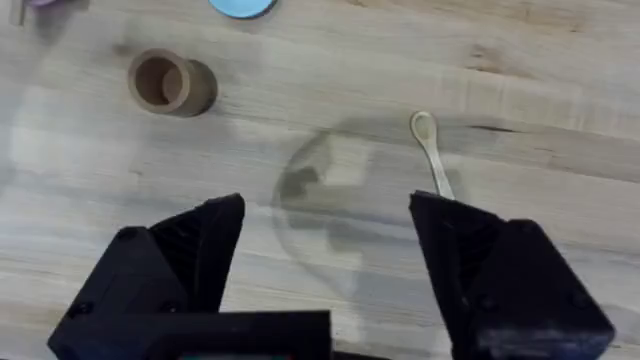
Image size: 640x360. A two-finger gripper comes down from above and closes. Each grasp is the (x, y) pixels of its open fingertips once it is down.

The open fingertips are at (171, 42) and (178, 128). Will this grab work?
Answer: Yes

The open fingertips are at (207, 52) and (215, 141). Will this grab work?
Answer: No

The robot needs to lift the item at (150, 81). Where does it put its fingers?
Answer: [[162, 124], [186, 48]]

